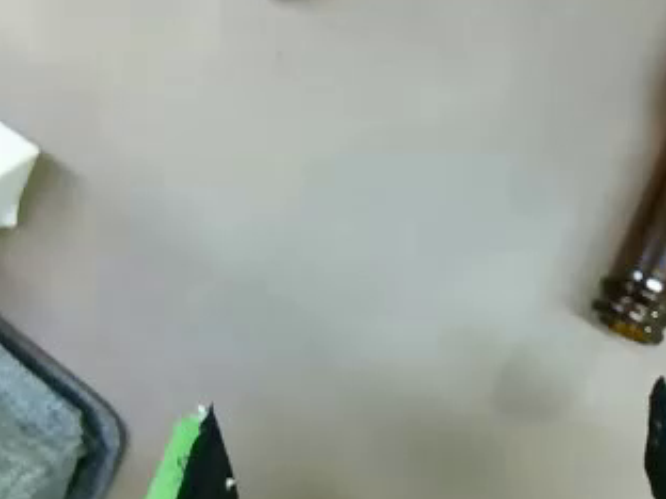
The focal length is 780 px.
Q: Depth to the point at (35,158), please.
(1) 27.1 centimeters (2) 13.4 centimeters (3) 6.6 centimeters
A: (1) 27.1 centimeters
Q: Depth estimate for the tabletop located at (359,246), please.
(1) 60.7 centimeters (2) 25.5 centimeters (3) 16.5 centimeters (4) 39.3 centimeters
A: (2) 25.5 centimeters
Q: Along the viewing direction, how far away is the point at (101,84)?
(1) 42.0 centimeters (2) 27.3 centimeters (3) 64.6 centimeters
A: (2) 27.3 centimeters
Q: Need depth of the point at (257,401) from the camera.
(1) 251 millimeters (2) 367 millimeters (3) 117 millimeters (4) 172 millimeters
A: (1) 251 millimeters
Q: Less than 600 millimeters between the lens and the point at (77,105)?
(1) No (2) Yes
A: (2) Yes
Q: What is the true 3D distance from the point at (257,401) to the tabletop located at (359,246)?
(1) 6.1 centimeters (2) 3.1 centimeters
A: (1) 6.1 centimeters
